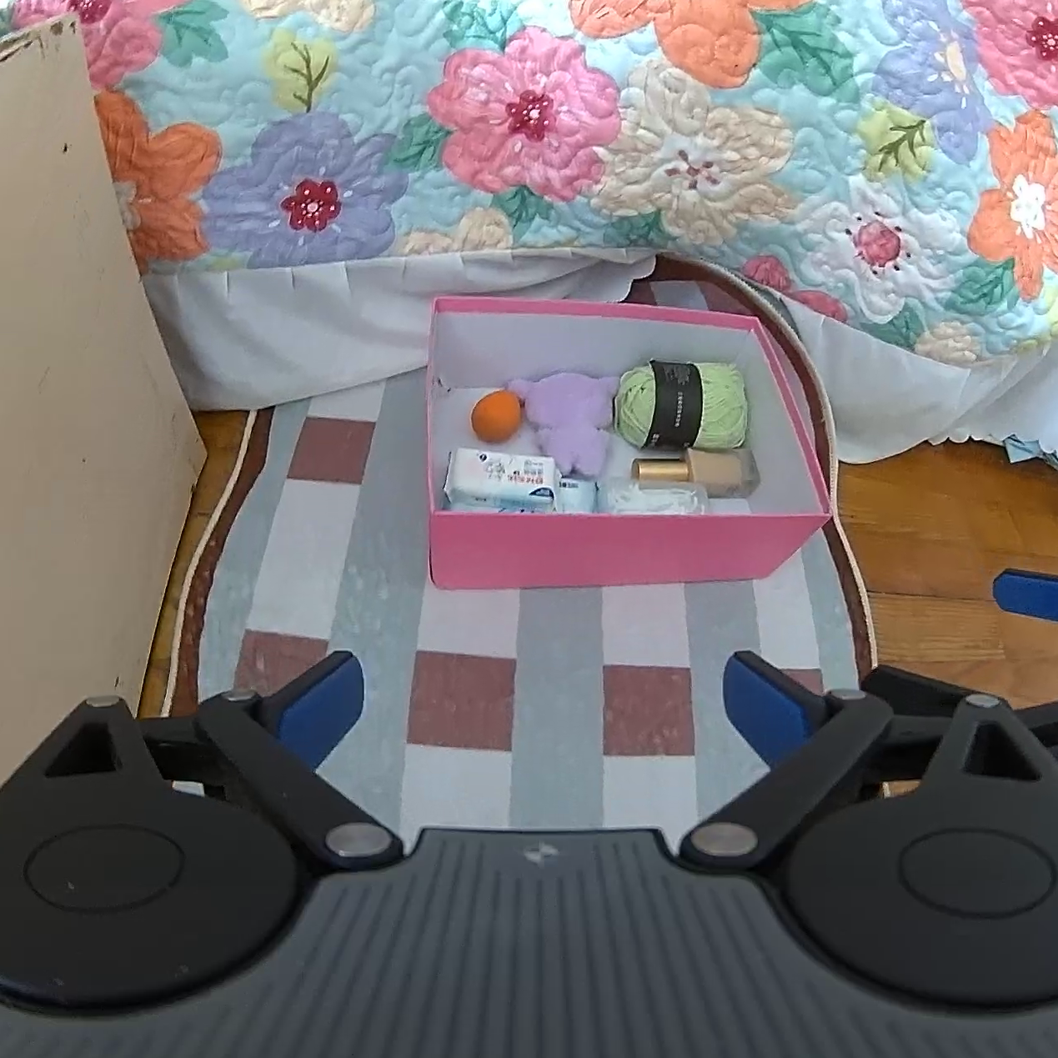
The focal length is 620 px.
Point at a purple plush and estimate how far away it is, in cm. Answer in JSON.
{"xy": [570, 408], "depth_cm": 51.9}
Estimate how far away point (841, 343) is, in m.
0.497
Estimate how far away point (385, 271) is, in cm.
48.9
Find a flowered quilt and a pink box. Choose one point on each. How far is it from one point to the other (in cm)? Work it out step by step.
Flowered quilt: pixel (959, 178), depth ≈ 32.3 cm
Pink box: pixel (482, 340), depth ≈ 50.9 cm
Difference across the image ≈ 36.4 cm
Depth difference = 50.9 − 32.3 = 18.6 cm
Straight-line distance = √(difference across the image² + depth difference²) = √(36.4² + 18.6²) = 40.9 cm
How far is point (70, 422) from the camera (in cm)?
28.0
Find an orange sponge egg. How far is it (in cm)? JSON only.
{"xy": [496, 415], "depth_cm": 51.1}
